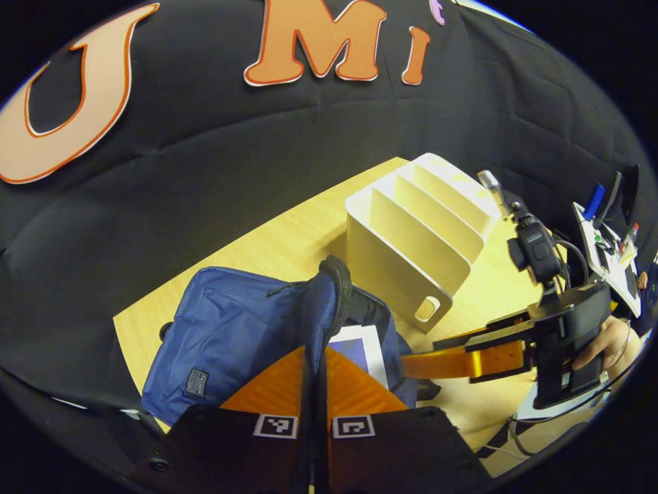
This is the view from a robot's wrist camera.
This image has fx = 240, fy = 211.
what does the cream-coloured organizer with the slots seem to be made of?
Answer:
looks like plastic
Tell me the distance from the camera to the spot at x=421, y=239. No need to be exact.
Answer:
15 inches
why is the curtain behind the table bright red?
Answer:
it's not red, it's black
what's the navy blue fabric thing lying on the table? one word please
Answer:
bag
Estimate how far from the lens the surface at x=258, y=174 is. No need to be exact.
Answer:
18 inches
